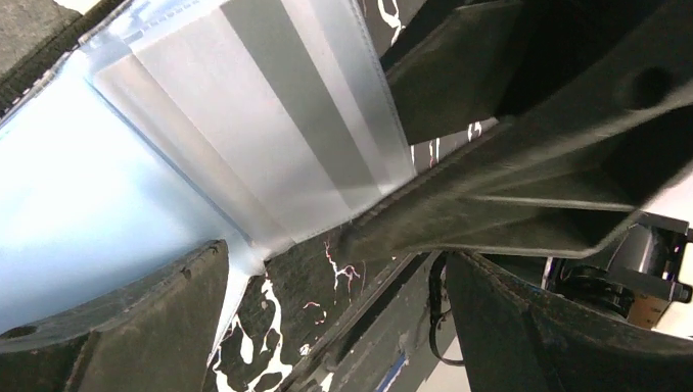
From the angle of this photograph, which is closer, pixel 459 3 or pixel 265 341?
pixel 459 3

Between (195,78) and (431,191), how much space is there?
0.215ft

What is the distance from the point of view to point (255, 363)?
0.19 m

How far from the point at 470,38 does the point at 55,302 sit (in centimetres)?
12.9

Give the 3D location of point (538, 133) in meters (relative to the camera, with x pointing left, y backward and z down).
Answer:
(-0.043, -0.099, -0.014)

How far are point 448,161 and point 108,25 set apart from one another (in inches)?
3.56

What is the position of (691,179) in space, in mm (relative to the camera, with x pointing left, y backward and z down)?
(-424, -542, -21)

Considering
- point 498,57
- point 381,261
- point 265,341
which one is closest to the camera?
point 498,57

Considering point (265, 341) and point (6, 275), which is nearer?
point (6, 275)

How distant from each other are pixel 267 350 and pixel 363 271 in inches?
2.95

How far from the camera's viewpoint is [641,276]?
311 mm

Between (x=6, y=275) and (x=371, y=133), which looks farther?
(x=371, y=133)

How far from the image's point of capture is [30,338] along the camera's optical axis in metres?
0.07

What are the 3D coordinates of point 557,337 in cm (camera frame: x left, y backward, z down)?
(-3.6, -7.5, 2.4)

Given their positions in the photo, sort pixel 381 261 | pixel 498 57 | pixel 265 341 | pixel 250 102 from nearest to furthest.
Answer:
1. pixel 250 102
2. pixel 498 57
3. pixel 265 341
4. pixel 381 261

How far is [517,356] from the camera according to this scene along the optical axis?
0.299 ft

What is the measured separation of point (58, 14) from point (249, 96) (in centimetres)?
4.6

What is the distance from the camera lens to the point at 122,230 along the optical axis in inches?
4.53

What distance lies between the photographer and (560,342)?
73 millimetres

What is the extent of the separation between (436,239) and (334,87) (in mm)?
52

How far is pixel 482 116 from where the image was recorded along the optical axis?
0.533 feet

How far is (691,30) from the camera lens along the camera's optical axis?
0.08m

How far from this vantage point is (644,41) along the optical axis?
89 mm
